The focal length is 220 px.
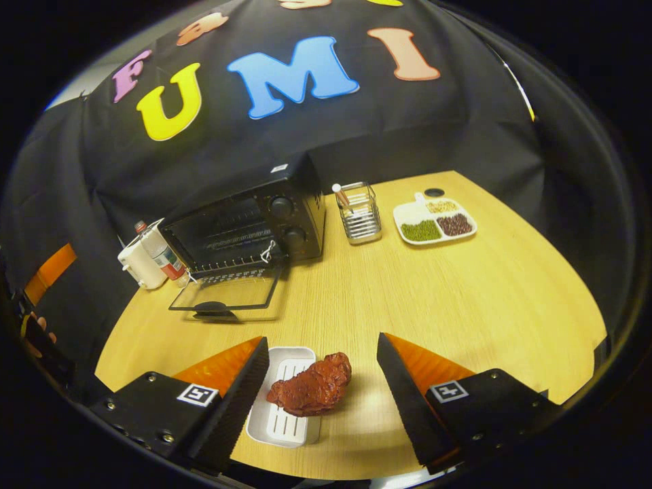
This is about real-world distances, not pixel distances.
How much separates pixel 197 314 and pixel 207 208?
24.6cm

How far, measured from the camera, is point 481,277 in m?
0.255

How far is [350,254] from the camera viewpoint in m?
0.409

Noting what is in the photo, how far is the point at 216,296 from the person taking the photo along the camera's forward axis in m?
0.415

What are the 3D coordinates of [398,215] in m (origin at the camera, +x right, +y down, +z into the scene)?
(0.152, -0.069, 0.436)

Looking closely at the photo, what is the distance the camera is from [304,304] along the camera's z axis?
1.104 ft

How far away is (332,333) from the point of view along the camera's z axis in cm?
27.2

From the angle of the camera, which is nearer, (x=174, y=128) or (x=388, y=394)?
(x=388, y=394)

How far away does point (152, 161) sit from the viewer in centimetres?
59.3

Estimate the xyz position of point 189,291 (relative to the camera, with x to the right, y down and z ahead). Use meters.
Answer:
(-0.344, 0.134, 0.458)

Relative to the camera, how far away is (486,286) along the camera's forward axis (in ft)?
0.785

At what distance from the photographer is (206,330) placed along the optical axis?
34.5cm

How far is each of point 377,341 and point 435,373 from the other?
17.0 cm

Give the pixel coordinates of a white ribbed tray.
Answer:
(286, 428)

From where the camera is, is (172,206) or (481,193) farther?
(172,206)

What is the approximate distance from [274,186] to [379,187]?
0.386 metres

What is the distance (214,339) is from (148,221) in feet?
2.511

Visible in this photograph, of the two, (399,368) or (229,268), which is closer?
(399,368)
